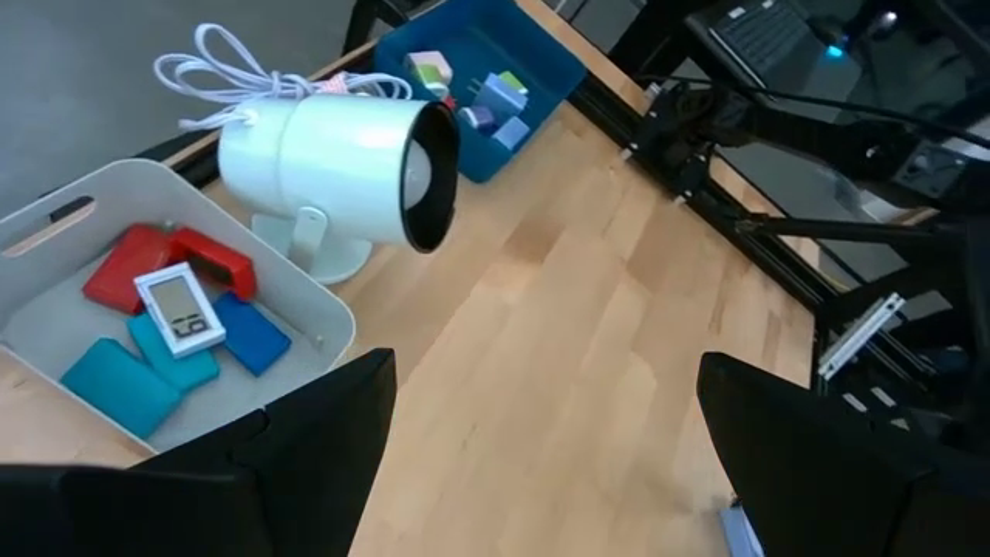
**How do I reposition the tool tip sideways and up or down so it's aimed at the blue block seen at (109, 378) in cm? A rough figure will do. Positive means right and up.**
(-26, -11)

**The red block seen at (143, 249) left of the gripper?**
Yes.

**How far does the TCP still need to travel forward to reach the level of the red block seen at (143, 249) in cm? A rough figure will do.**
25

**After a 40 cm push forward along its pointing axis, is the end effector still shy of the blue block seen at (109, 378)?**
No.

